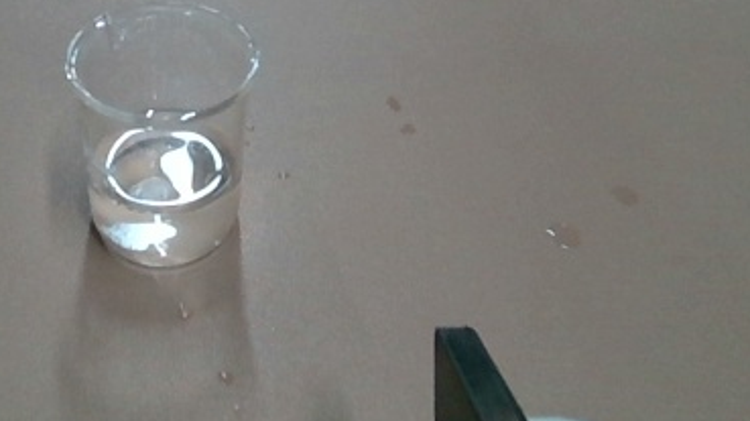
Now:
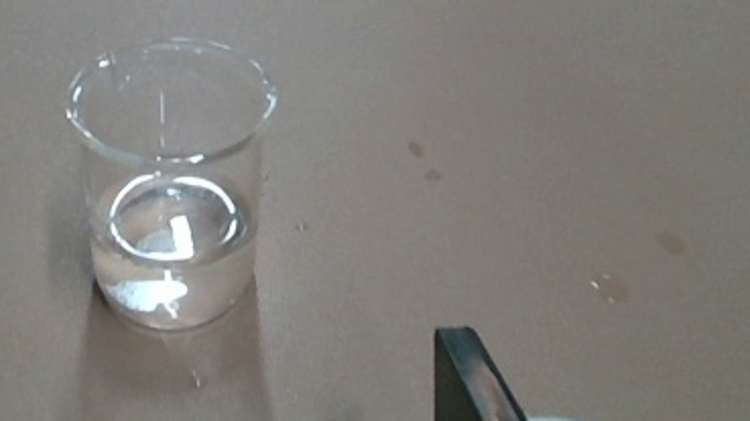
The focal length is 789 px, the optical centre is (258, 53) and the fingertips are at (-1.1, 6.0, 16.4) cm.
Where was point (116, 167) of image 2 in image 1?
[112, 121]
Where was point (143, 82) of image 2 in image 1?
[136, 41]
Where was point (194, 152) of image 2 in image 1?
[184, 108]
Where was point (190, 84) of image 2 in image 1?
[180, 43]
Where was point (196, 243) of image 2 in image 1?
[184, 190]
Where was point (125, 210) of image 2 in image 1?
[119, 158]
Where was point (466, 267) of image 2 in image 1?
[436, 216]
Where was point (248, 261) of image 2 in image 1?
[233, 205]
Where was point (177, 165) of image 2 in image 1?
[167, 122]
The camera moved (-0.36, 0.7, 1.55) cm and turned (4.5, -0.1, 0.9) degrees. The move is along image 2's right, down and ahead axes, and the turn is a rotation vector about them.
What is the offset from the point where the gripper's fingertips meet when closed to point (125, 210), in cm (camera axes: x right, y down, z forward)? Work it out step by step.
Match in image 1: (119, 158)
Lens distortion: small
Corrected for the turn = (119, 158) rotated by (-4.5, 0.1, -0.9) degrees = (121, 224)
Disparity in y = 224 − 210 = 14 px
Pixels from centre = 224 − 53 = 171 px
Depth = (focal length × move down − pixels from centre × move ahead) / disparity = (789 × 0.7 − 171 × 1.55) / 14 = (552.3 − 265.05) / 14 = 287.25 / 14 = 20.5 cm
Right of the camera = (x − centre x) × depth / focal length = (125 − 258) × 20.5 / 789 = -3.5 cm
Down from the camera = (y − centre y) × depth / focal length = (210 − 53) × 20.5 / 789 = 4.1 cm
From the fingertips = (right, down, depth) − fingertips = (-3.5, 4.1, 20.5) − (-1.1, 6.0, 16.4) = (-2.4, -1.9, 4.1) cm
Between the fingers? no
